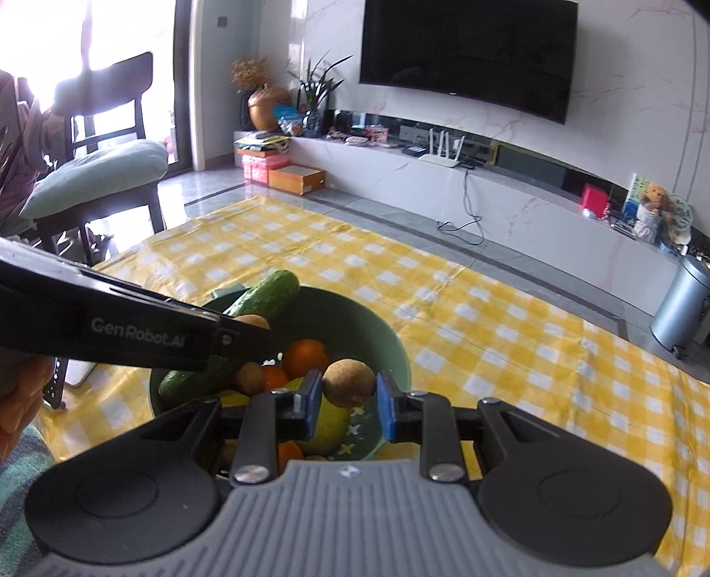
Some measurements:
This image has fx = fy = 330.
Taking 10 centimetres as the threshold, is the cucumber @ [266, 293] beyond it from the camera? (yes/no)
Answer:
yes
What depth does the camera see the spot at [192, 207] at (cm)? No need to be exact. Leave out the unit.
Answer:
177
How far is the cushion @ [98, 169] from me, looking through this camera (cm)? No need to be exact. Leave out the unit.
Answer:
64
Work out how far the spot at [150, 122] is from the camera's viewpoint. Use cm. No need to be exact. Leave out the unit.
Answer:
200
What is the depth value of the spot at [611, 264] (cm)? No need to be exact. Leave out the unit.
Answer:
122
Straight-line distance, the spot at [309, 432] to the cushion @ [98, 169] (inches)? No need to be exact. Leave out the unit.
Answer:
37
